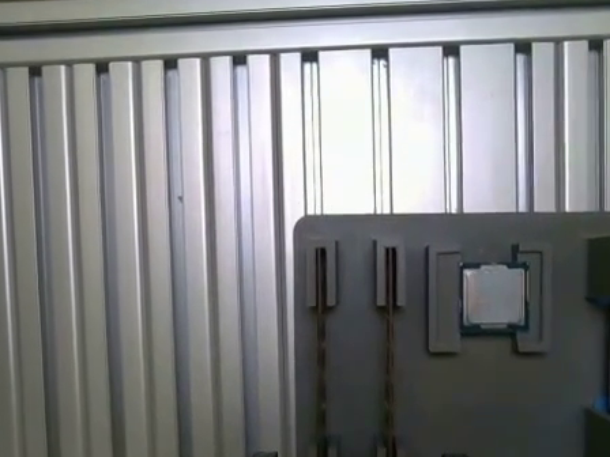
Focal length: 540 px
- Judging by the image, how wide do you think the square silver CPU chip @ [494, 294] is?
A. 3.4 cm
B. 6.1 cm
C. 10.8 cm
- A
